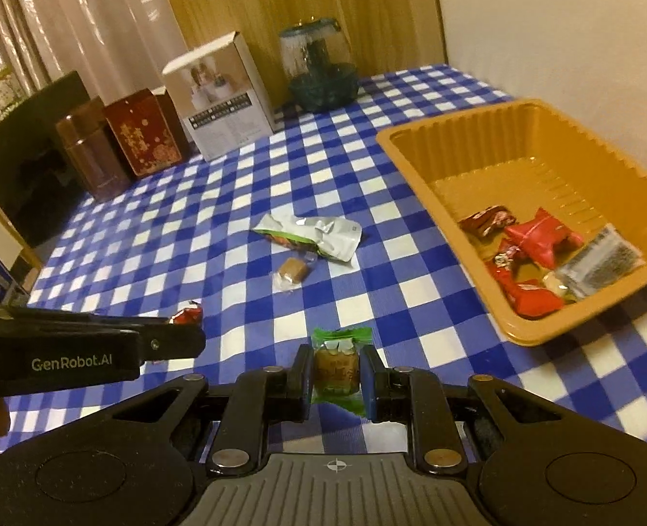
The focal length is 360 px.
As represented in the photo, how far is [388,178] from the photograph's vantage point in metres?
0.405

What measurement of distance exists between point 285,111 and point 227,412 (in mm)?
670

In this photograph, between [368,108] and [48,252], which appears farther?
[48,252]

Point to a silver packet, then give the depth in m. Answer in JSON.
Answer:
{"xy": [599, 261], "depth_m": 0.217}

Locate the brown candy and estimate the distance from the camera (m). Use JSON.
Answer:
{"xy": [292, 270], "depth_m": 0.327}

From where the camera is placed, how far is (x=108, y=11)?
1.022m

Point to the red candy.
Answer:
(187, 316)

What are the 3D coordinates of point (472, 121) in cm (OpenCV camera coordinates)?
(15.9, -15.2, 34.4)

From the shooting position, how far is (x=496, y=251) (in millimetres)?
284

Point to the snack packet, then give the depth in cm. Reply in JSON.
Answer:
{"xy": [315, 235], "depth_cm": 33.9}

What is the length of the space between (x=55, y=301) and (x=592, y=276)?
63.2cm

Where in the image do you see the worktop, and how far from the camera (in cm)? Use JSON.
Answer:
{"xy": [410, 310], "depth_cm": 27.2}

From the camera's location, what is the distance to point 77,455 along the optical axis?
0.048 meters

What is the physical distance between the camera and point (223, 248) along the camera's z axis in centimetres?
39.9

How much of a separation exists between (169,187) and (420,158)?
1.373ft

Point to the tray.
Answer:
(434, 184)

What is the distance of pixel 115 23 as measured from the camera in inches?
42.18

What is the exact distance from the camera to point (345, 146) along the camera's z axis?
19.29 inches

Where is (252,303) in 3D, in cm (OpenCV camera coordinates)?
(-6.5, 3.7, 32.4)

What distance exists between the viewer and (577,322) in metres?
0.155

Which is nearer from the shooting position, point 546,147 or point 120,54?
point 546,147

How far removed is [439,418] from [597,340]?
215 mm

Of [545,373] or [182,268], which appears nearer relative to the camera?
[545,373]
